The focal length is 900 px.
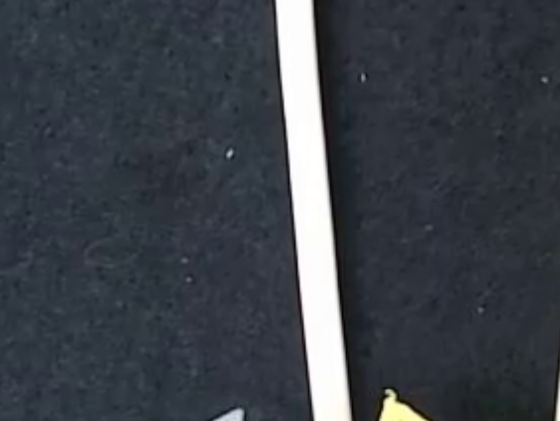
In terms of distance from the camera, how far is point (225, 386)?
0.459ft

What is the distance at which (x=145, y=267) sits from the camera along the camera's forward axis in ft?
0.48

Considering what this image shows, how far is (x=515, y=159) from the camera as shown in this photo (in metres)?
0.14

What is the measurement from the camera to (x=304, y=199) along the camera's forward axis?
14.0 centimetres

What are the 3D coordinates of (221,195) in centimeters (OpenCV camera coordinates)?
(-0.9, -0.2, 14.7)

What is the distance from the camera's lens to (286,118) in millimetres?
144

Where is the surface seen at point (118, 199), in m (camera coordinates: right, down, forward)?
(-0.026, -0.002, 0.149)

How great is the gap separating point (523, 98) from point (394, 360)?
0.149 feet

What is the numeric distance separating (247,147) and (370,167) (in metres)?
0.02

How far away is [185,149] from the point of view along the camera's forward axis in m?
0.15

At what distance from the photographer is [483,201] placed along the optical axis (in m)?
0.14

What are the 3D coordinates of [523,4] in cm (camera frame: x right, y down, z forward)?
(3.8, -3.2, 14.5)

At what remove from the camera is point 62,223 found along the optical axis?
15.0 centimetres

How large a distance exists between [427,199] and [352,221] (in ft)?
0.04

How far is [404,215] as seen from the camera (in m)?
0.14

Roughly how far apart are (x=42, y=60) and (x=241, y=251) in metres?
0.05

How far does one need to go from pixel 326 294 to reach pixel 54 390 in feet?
0.15

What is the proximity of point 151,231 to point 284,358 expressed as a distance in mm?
30
